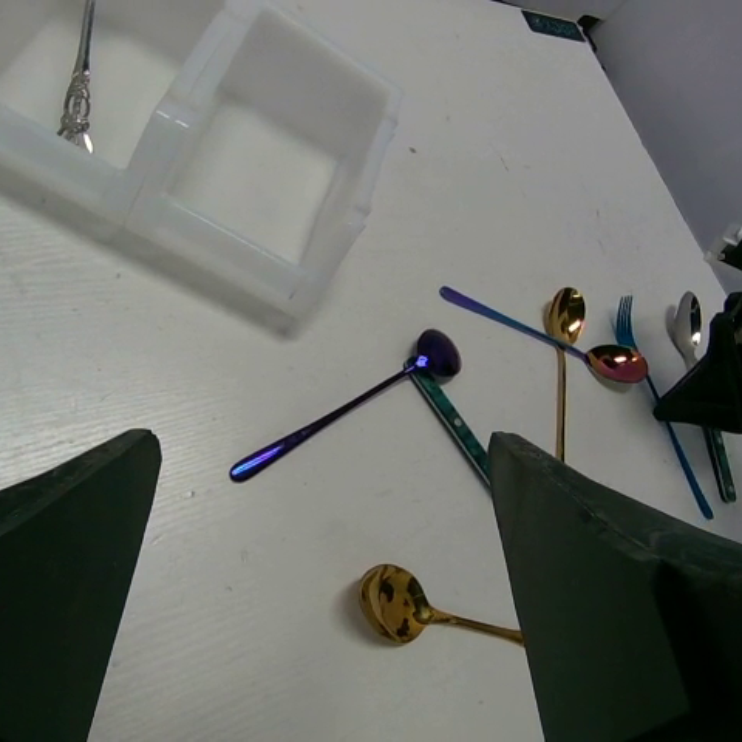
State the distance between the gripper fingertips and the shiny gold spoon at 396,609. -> Around 22.9 centimetres.
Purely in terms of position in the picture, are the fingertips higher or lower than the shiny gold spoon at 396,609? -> Higher.
